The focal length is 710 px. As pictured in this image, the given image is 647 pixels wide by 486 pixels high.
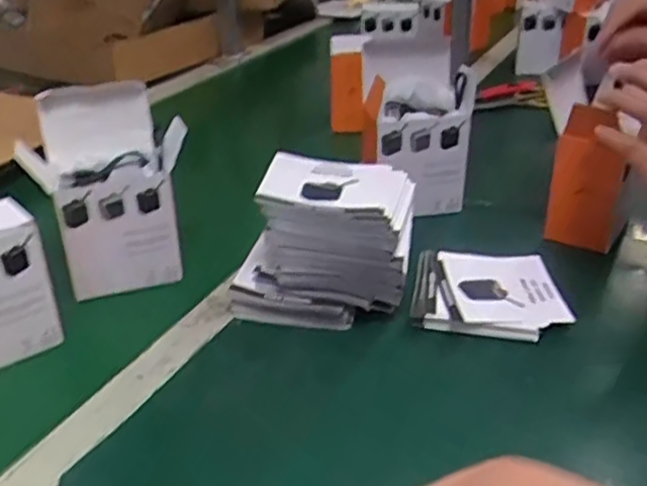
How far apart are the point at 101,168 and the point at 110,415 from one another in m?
0.239

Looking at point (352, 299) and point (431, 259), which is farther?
point (431, 259)

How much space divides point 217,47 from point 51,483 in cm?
91.3

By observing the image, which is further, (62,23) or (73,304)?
(62,23)

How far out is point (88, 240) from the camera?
24.21 inches

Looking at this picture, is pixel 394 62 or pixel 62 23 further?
pixel 62 23

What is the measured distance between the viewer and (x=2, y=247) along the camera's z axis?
0.529 meters

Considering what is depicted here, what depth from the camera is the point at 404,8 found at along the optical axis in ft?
3.727

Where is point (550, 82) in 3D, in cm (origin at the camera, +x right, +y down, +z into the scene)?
(20.0, -14.1, 62.9)

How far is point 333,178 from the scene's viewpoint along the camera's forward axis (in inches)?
24.50

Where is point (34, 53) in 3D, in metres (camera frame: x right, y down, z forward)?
(-0.478, -0.314, 1.181)

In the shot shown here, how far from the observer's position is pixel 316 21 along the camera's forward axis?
1551 mm

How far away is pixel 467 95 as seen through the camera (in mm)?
710

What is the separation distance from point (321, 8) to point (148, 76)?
1.904ft

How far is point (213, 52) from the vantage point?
4.013 feet

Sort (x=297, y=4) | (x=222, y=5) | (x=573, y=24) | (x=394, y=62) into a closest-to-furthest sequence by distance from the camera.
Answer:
(x=394, y=62) → (x=573, y=24) → (x=222, y=5) → (x=297, y=4)

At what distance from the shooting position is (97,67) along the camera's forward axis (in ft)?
3.711

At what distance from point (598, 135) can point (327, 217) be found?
0.230m

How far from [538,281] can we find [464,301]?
76 mm

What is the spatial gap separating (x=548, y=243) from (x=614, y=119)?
13.9 cm

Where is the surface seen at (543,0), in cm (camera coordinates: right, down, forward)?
(33.8, -37.3, 109.6)

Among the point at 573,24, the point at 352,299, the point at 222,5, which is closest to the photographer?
the point at 352,299

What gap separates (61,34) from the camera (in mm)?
1136
